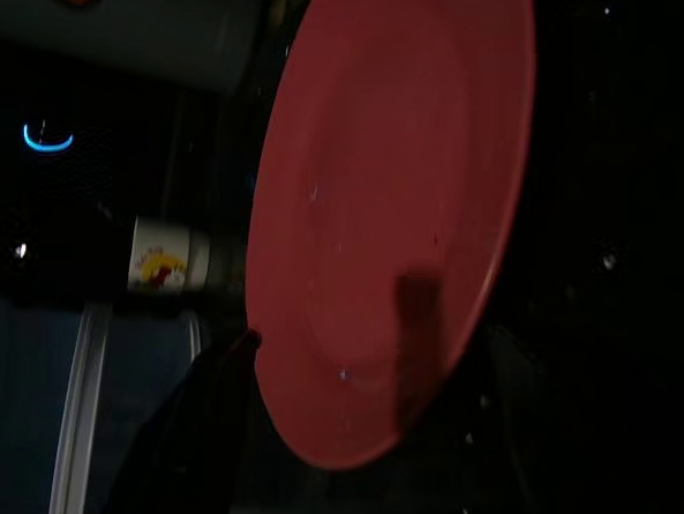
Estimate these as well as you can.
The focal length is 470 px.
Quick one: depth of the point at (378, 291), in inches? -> Roughly 7.0 in from the viewpoint.
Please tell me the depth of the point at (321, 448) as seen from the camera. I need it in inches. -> It's 6.0 in away.
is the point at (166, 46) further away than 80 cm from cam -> No
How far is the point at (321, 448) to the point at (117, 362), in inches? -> Roughly 13.7 in.
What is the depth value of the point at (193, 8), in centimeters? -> That's 43.0 cm.
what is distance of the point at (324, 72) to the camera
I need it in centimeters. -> The depth is 23.6 cm.
